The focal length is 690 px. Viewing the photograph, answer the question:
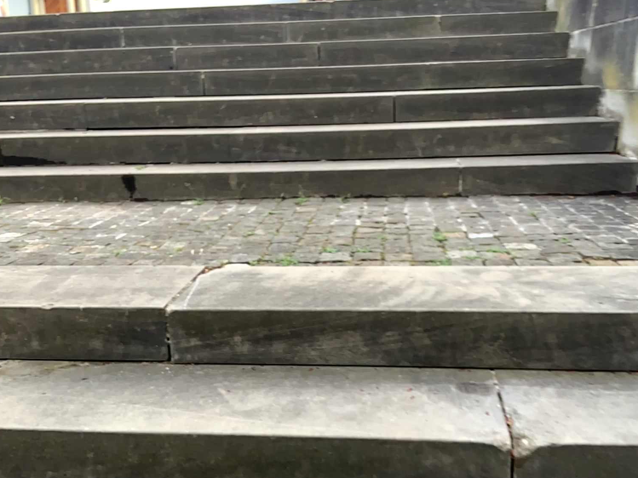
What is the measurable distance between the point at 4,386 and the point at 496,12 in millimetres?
3673

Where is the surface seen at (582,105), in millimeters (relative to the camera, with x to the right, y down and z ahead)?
(1307, -663, 3393)

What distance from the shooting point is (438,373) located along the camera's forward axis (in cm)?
158

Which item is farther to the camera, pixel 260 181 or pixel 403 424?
pixel 260 181

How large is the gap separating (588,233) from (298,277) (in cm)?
101

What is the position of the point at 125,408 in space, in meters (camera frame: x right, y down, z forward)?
(-0.41, 0.36, 1.48)

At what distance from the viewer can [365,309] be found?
160cm

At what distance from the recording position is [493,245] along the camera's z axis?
213 centimetres

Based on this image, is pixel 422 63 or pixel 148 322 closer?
pixel 148 322

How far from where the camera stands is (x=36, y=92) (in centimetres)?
416

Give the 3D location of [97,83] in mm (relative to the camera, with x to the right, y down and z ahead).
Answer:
(-1326, -933, 4140)

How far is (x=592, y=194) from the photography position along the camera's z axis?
116 inches

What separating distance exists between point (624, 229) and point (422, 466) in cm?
133

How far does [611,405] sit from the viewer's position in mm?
1408

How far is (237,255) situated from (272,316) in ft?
1.91

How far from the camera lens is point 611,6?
3.49 metres

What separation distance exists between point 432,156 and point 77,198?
162 centimetres

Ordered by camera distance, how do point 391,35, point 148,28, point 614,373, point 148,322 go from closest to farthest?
1. point 614,373
2. point 148,322
3. point 391,35
4. point 148,28

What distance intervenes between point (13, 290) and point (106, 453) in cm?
68

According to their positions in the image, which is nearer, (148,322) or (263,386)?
(263,386)

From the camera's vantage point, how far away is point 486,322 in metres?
1.56

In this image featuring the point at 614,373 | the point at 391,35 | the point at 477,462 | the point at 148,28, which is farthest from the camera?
the point at 148,28

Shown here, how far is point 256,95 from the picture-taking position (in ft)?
12.8
